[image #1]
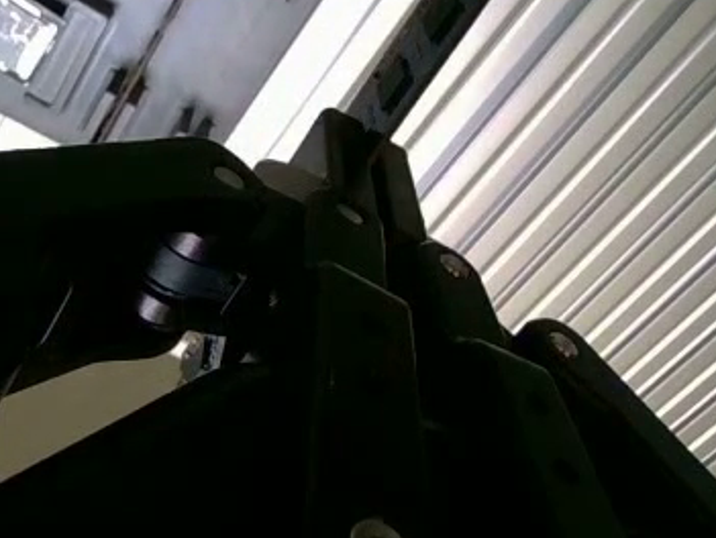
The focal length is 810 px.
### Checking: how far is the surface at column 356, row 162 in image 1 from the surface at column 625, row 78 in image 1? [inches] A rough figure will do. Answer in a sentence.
Between the surface at column 356, row 162 in image 1 and the surface at column 625, row 78 in image 1, the distance is 11 inches.

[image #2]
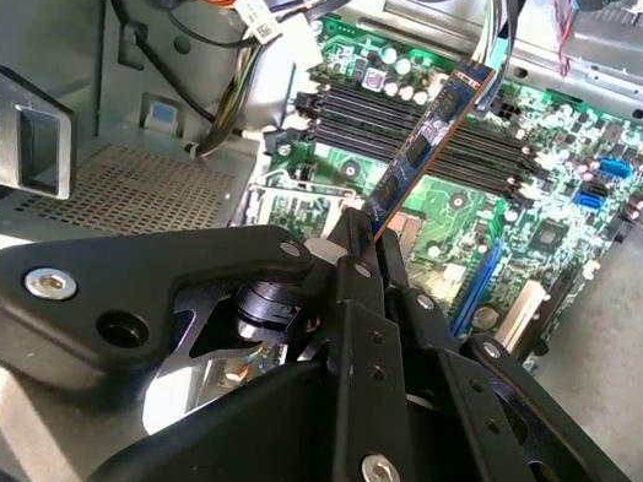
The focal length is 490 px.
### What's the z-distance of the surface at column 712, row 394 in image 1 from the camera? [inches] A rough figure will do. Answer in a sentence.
The camera is separated from the surface at column 712, row 394 in image 1 by 20 inches.

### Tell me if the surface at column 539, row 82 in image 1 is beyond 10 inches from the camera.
Yep

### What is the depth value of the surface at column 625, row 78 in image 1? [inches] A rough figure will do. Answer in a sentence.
In camera coordinates, the surface at column 625, row 78 in image 1 has a depth of 15 inches.

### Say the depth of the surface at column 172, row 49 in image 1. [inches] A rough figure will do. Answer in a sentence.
Measured from the camera, the surface at column 172, row 49 in image 1 is 14 inches away.

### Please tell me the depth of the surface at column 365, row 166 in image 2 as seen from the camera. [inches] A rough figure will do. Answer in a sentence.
Relative to the camera, the surface at column 365, row 166 in image 2 sits at a depth of 12 inches.

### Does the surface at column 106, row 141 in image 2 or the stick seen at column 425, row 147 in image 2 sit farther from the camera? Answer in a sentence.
Given the surface at column 106, row 141 in image 2 and the stick seen at column 425, row 147 in image 2, the farther one from the lens is the surface at column 106, row 141 in image 2.

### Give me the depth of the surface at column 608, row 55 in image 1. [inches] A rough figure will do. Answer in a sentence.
The depth of the surface at column 608, row 55 in image 1 is 15 inches.

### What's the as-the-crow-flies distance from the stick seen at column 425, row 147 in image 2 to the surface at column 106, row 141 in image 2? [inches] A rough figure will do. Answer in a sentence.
The actual distance between the stick seen at column 425, row 147 in image 2 and the surface at column 106, row 141 in image 2 is close to 8 inches.

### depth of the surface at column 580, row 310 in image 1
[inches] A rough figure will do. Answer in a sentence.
The camera sees the surface at column 580, row 310 in image 1 at a depth of 18 inches.

